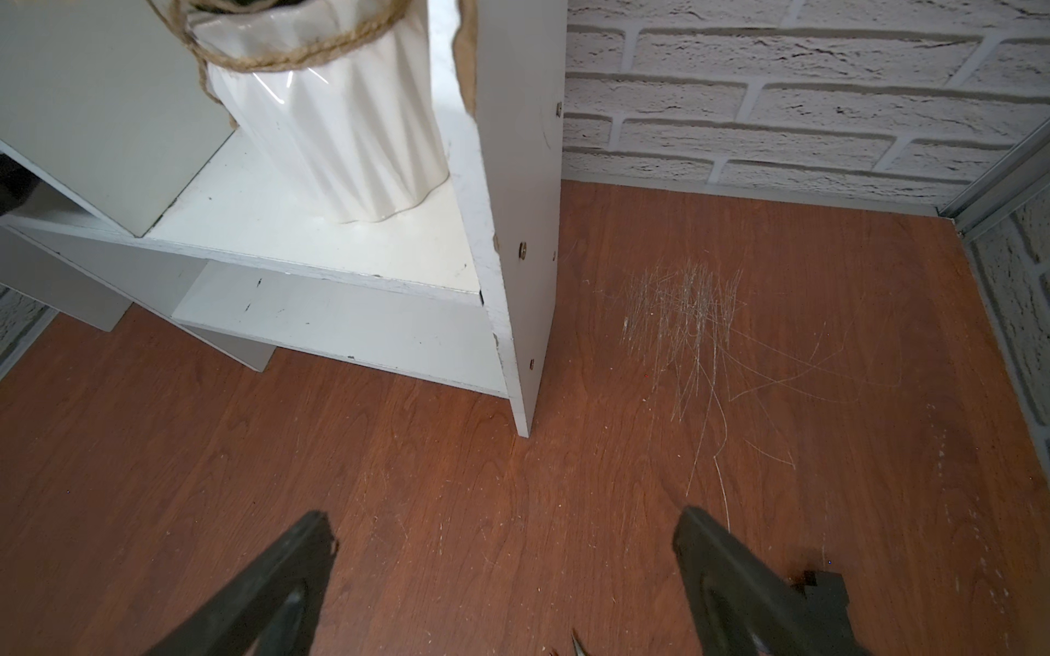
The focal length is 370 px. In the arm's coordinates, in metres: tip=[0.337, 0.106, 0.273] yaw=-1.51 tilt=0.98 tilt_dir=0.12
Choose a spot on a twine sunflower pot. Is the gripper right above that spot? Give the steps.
Twine sunflower pot: at (319, 69)
Spot straight below the gripper: (540, 543)
Gap right in the image ≈ -0.063 m
Gap up in the image ≈ 0.129 m
Image right, in the arm's axes = (cos(yaw), sin(yaw)) = (cos(-1.51), sin(-1.51)) = (0.061, -0.998)
Image up, in the arm's axes = (-sin(yaw), cos(yaw)) = (0.998, 0.061)
Move = gap right × image right + gap up × image up = -0.063 × (0.061, -0.998) + 0.129 × (0.998, 0.061) = (0.125, 0.071) m
Goal = tip + move = (0.337, 0.106) + (0.125, 0.071) = (0.462, 0.177) m
Length of the move = √(0.125² + 0.071²) = 0.144 m
Lined up (within 0.02 m)? 0.144 ≥ 0.02, so no
